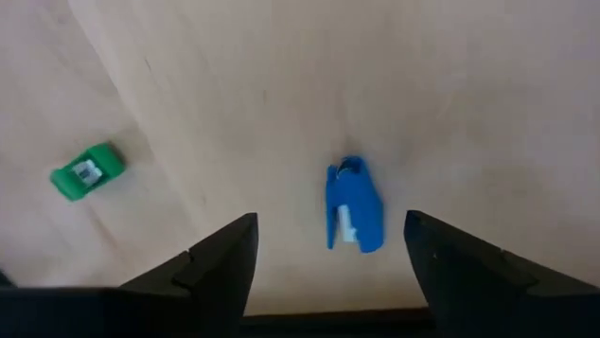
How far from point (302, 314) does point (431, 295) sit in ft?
0.37

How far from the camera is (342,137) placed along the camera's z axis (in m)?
0.13

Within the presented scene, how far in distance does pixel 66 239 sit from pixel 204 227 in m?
0.11

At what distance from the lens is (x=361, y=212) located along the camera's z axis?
124 mm

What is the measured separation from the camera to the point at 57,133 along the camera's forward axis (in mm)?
159

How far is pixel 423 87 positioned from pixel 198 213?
0.12 meters

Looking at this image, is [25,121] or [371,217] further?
[25,121]

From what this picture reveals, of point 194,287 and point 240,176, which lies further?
point 240,176

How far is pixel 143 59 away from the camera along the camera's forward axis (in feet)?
0.43

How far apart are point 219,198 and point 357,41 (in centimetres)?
9.8

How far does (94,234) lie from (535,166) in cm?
23.6

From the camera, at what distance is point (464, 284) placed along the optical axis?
73 mm

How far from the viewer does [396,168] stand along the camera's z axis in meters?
0.13

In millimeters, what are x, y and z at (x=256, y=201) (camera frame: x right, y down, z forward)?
(-21, 16, 152)

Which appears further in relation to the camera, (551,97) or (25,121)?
(25,121)

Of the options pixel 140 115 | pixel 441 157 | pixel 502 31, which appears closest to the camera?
pixel 502 31

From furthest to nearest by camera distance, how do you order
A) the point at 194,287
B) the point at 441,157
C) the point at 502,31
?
1. the point at 441,157
2. the point at 502,31
3. the point at 194,287

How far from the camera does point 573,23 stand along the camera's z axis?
95 mm

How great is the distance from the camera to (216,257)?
71mm

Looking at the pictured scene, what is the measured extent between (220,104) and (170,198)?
2.51 inches

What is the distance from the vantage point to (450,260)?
79 mm

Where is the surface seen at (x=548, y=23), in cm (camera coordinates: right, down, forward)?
(7.8, -4.6, 9.6)

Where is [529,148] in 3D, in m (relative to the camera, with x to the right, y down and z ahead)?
(0.087, -0.008, 0.114)
